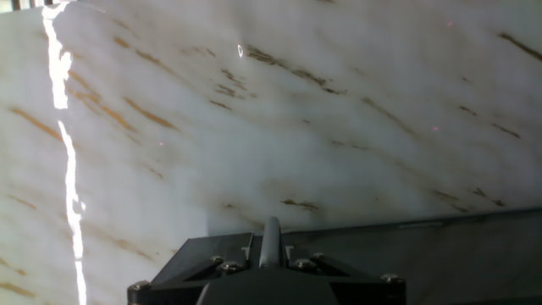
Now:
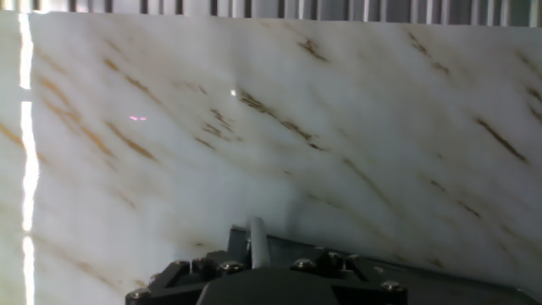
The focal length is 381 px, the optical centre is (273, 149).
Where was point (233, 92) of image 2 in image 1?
[240, 50]
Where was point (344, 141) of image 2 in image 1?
[359, 80]
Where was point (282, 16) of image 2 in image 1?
out of view
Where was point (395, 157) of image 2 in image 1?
[417, 88]
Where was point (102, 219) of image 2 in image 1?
[134, 193]
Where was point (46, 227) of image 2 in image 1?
[83, 208]
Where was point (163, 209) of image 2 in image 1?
[190, 176]
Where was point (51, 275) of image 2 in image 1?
[94, 255]
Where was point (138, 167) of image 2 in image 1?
[160, 137]
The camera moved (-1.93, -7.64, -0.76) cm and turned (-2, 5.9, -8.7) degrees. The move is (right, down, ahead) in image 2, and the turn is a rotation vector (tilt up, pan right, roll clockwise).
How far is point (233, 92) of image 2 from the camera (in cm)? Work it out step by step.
In image 1: (240, 50)
Lens distortion: small
Corrected for the turn = (240, 50) rotated by (2, -5.9, 8.7) degrees = (216, 27)
Disparity in y = 27 - 92 = -65 px
Pixels from centre = 27 - 149 = -122 px
Depth = (focal length * move down - pixels from centre * move ahead) / disparity = (381 * (-7.64) - (-122) * (-0.76)) / (-65) = (-2910.84 - 92.72) / (-65) = -3003.56 / (-65) = 46.2 cm
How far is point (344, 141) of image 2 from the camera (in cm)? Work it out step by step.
In image 1: (359, 80)
Lens distortion: small
Corrected for the turn = (359, 80) rotated by (2, -5.9, 8.7) degrees = (329, 78)
Disparity in y = 78 - 141 = -63 px
Pixels from centre = 78 - 149 = -71 px
Depth = (focal length * move down - pixels from centre * move ahead) / disparity = (381 * (-7.64) - (-71) * (-0.76)) / (-63) = (-2910.84 - 53.96) / (-63) = -2964.8 / (-63) = 47.1 cm
